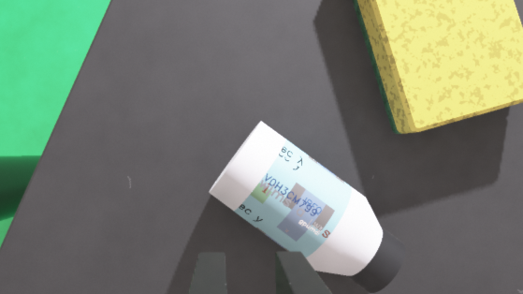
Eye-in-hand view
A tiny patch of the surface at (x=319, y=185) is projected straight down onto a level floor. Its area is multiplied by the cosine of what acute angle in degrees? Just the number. 33
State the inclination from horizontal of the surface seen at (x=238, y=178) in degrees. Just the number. 20
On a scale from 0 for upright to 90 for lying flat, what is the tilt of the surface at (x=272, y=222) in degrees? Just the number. 49
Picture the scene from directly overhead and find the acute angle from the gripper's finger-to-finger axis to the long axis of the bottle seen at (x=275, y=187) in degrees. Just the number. 37
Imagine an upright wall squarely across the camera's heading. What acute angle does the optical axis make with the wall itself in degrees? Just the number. 5
